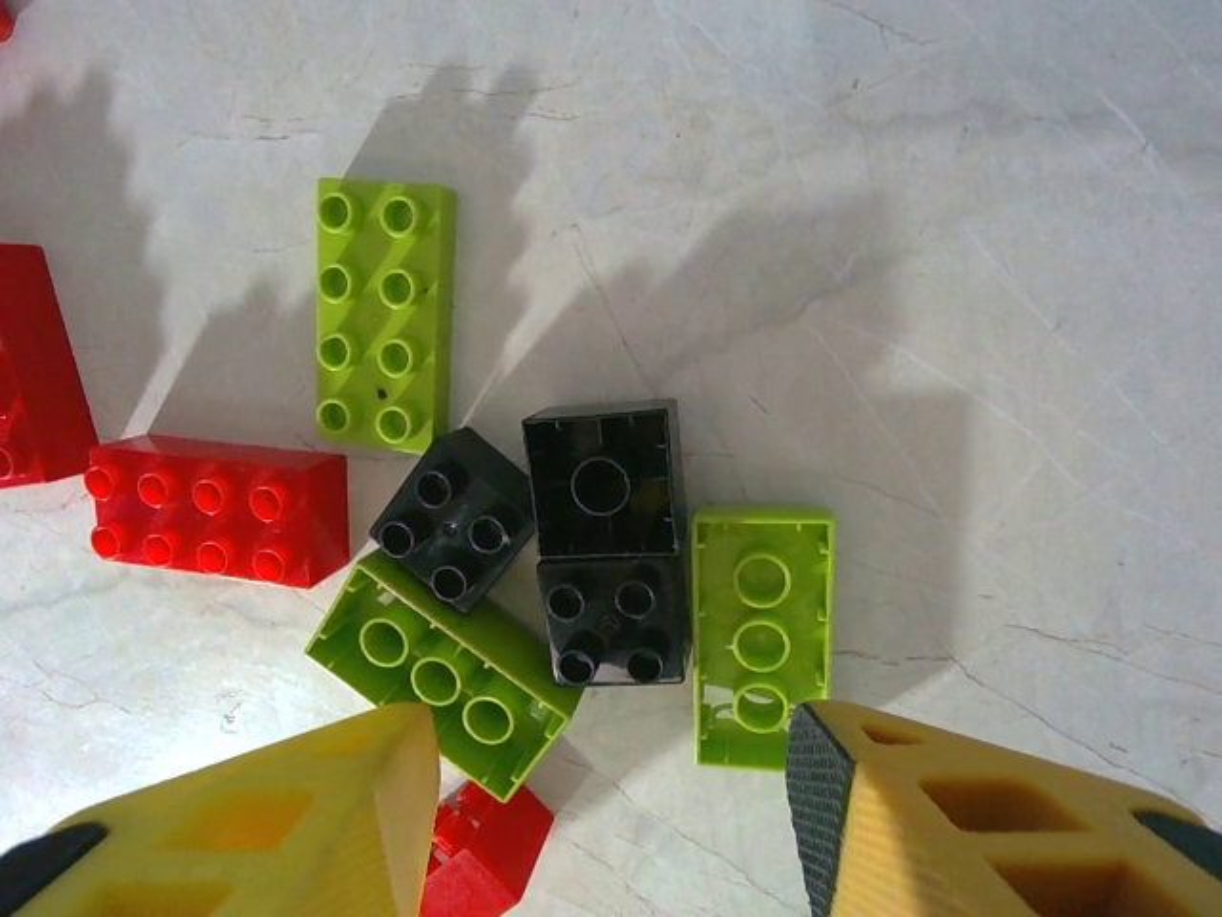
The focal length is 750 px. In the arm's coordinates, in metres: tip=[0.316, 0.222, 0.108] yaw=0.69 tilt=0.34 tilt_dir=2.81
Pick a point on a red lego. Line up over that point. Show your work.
Red lego: pixel (48, 434)
Where the gripper would land: (674, 562)
Error right in the image ≈ -0.171 m
Error up in the image ≈ 0.025 m
Image right, in the arm's axes = (cos(yaw), sin(yaw)) = (cos(0.69), sin(0.69)) = (0.771, 0.637)
Image up, in the arm's axes = (-sin(yaw), cos(yaw)) = (-0.637, 0.771)
Move = error right × image right + error up × image up = -0.171 × (0.771, 0.637) + 0.025 × (-0.637, 0.771) = (-0.148, -0.090) m
Target = tip + move = (0.316, 0.222) + (-0.148, -0.090) = (0.168, 0.132) m
Distance to move = √((-0.148)² + (-0.090)²) = 0.173 m
Lined up before moving (within 0.02 m)? 0.173 ≥ 0.02, so no
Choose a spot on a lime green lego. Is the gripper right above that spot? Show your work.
Lime green lego: pixel (384, 234)
Where the gripper would land: (674, 562)
Error right in the image ≈ -0.069 m
Error up in the image ≈ 0.074 m
Image right, in the arm's axes = (cos(yaw), sin(yaw)) = (cos(0.69), sin(0.69)) = (0.771, 0.637)
Image up, in the arm's axes = (-sin(yaw), cos(yaw)) = (-0.637, 0.771)
Move = error right × image right + error up × image up = -0.069 × (0.771, 0.637) + 0.074 × (-0.637, 0.771) = (-0.100, 0.013) m
Target = tip + move = (0.316, 0.222) + (-0.100, 0.013) = (0.216, 0.235) m
Distance to move = √((-0.100)² + 0.013²) = 0.101 m
Lined up (within 0.02 m)? 0.101 ≥ 0.02, so no
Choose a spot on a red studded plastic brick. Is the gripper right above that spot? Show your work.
Red studded plastic brick: pixel (184, 505)
Where the gripper would land: (674, 562)
Error right in the image ≈ -0.126 m
Error up in the image ≈ 0.008 m
Image right, in the arm's axes = (cos(yaw), sin(yaw)) = (cos(0.69), sin(0.69)) = (0.771, 0.637)
Image up, in the arm's axes = (-sin(yaw), cos(yaw)) = (-0.637, 0.771)
Move = error right × image right + error up × image up = -0.126 × (0.771, 0.637) + 0.008 × (-0.637, 0.771) = (-0.102, -0.074) m
Target = tip + move = (0.316, 0.222) + (-0.102, -0.074) = (0.214, 0.148) m
Distance to move = √((-0.102)² + (-0.074)²) = 0.126 m
Lined up (within 0.02 m)? 0.126 ≥ 0.02, so no
